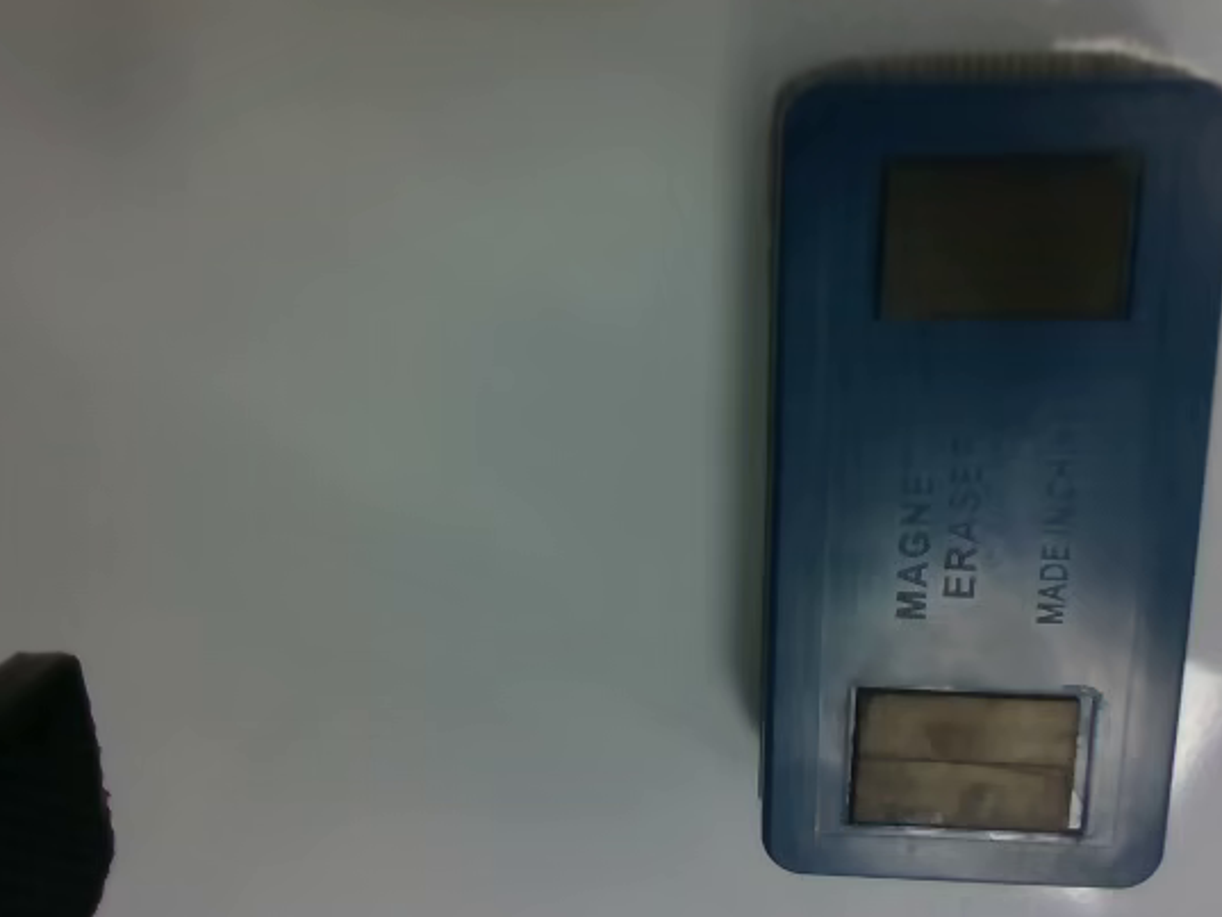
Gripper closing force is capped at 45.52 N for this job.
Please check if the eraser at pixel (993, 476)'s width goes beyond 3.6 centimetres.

Yes.

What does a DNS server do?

Translates domain names to IP addresses

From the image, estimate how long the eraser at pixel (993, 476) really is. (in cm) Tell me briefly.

The longest measurement of the eraser at pixel (993, 476) is around 11.2 centimetres.

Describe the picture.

A blue magnetic eraser with two rectangular windows lies on a plain, shiny pale surface, with a dark shape poking in at the lower left.

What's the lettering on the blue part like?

It's raised or stamped capital text running sideways, including MADE IN CHINA.

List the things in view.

blue eraser, pale surface, dark gripper finger

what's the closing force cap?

45.52 N

